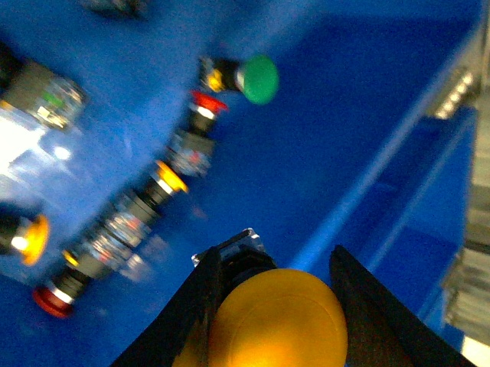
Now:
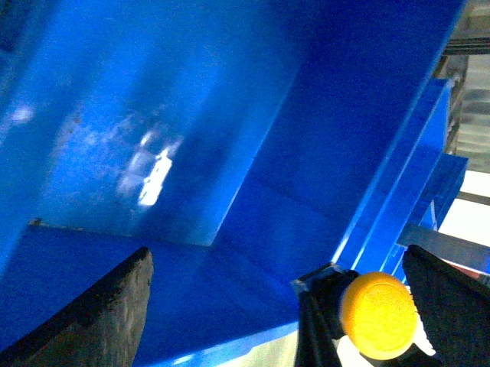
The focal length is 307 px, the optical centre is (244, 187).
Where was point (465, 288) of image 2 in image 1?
on the gripper
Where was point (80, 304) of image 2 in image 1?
on the gripper
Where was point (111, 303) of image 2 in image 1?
on the gripper
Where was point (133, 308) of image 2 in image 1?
on the gripper
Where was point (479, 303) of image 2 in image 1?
on the gripper
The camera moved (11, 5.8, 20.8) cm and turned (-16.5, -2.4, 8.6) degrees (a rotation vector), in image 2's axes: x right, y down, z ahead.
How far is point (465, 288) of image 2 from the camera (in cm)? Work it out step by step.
Match in image 1: it moves with the camera, so can't triangulate
Estimated depth ≈ 7.8 cm
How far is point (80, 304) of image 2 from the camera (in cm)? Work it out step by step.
Match in image 1: it moves with the camera, so can't triangulate
Estimated depth ≈ 7.1 cm
